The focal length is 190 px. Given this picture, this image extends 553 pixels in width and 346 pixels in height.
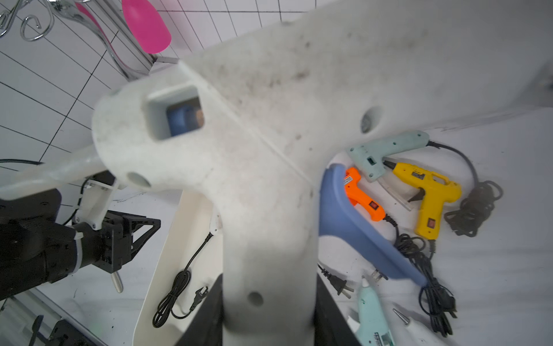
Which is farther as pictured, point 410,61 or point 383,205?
point 383,205

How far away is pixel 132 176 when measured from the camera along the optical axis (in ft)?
0.212

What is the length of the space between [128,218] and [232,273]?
285 mm

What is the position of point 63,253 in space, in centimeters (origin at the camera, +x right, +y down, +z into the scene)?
(-23.6, 8.6, 22.0)

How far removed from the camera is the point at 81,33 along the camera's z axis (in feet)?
1.730

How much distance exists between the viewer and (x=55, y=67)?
501mm

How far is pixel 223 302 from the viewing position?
0.236ft

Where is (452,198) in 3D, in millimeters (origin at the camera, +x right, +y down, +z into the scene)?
(323, 42, 345)

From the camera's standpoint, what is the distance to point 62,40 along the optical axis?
0.501 metres

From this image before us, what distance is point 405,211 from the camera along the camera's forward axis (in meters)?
0.376

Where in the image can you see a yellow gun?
(427, 192)

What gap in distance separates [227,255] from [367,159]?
0.393 m

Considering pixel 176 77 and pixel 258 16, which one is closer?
pixel 176 77

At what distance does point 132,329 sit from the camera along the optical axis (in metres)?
0.412

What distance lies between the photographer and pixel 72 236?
0.748 ft

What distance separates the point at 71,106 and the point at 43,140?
107 millimetres

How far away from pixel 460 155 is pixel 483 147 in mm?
45

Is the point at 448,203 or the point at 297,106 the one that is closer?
the point at 297,106
